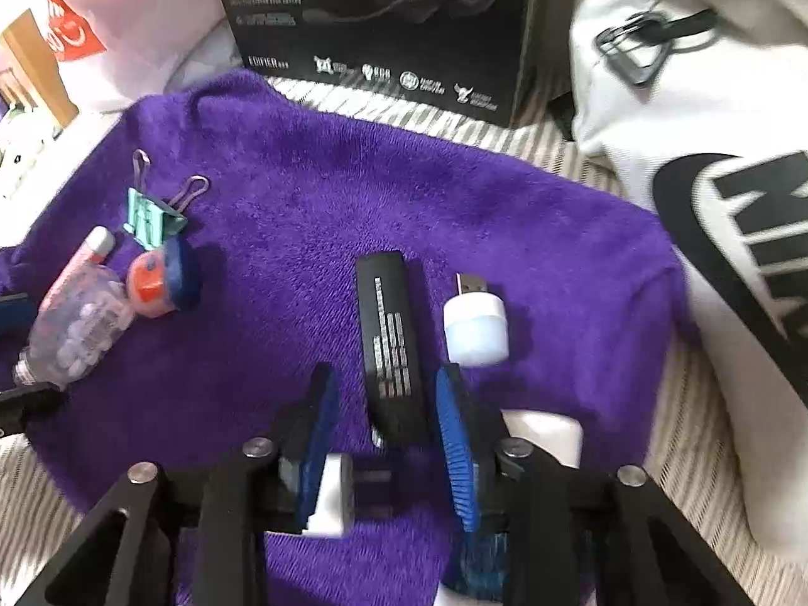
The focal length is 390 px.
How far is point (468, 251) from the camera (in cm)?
16.8
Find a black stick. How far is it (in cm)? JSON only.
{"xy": [389, 339], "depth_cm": 14.3}
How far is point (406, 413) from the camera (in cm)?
13.0
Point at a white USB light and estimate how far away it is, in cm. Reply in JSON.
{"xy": [474, 322], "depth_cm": 13.3}
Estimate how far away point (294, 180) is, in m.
0.197
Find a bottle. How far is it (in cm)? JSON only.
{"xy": [77, 325], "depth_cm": 14.2}
